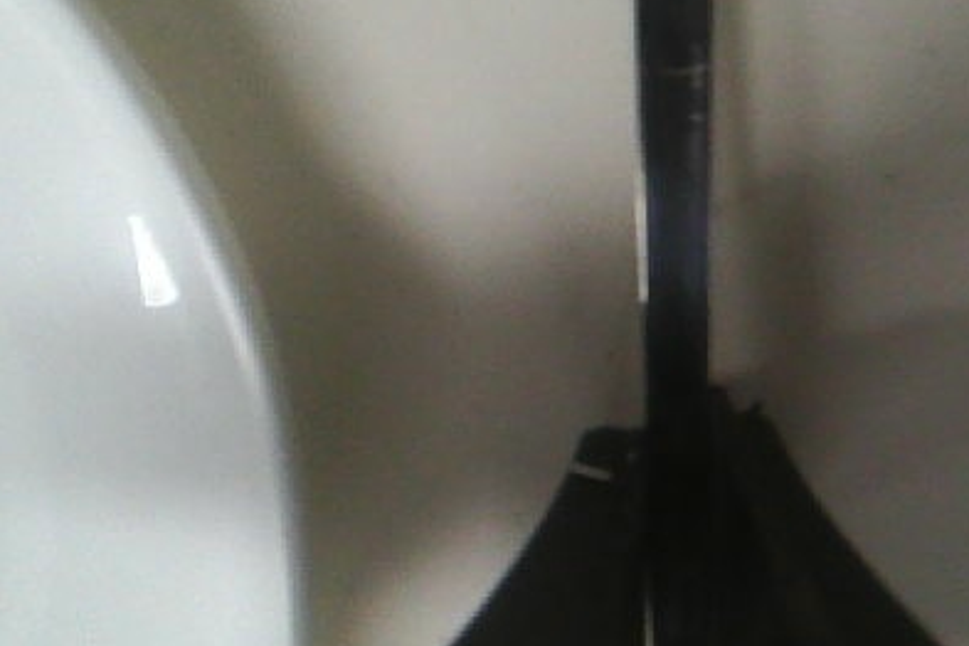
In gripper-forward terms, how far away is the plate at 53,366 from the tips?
Around 1.1 cm
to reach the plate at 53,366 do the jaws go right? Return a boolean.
False
